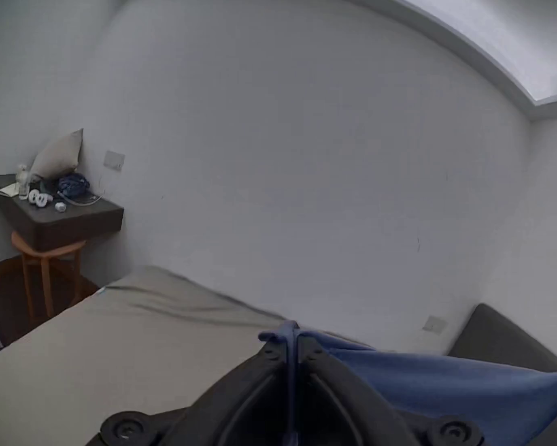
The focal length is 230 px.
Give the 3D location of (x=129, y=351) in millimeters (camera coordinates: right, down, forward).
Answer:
(-507, 413, 586)

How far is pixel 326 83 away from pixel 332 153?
1.211 feet

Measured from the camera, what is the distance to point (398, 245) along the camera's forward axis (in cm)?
107.0

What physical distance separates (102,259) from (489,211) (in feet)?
8.106

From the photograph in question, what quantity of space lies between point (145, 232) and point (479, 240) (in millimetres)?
1966

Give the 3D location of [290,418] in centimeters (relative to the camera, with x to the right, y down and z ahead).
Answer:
(0.4, 8.6, 7.7)

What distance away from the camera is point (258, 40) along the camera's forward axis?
3.294ft

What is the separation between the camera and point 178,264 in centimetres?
119.3

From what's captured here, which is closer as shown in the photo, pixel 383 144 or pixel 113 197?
pixel 383 144

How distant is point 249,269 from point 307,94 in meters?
0.929

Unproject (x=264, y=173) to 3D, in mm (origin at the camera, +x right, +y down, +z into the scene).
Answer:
(-70, -240, 1092)

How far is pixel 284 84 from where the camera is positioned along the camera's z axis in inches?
40.48

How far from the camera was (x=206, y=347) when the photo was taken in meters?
0.763

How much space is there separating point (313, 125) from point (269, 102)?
0.799 ft

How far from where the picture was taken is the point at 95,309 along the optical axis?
67.3 centimetres

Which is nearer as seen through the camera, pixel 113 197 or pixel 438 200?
pixel 438 200

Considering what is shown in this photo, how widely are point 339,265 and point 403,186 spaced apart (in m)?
0.514

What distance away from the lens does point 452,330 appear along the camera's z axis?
109.0 centimetres

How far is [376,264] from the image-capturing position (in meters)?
1.092

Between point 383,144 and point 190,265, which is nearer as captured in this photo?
point 383,144

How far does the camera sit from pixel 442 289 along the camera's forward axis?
42.21 inches
